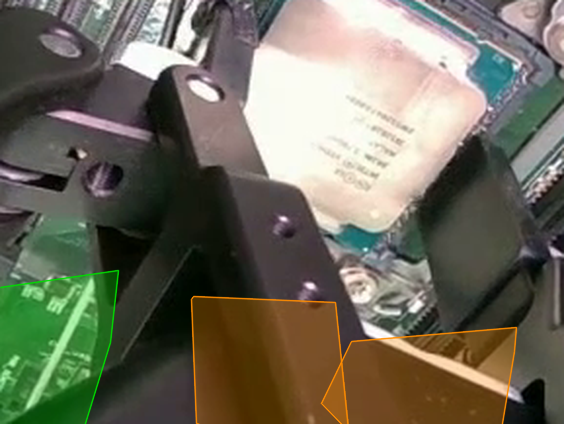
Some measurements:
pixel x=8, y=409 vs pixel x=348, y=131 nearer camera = pixel x=348, y=131
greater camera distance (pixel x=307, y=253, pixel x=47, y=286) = pixel x=47, y=286
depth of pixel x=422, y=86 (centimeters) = 14.0
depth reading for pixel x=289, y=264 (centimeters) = 8.3
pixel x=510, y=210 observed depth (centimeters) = 13.1
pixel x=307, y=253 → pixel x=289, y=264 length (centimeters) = 0.4
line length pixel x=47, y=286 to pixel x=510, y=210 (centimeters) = 11.3
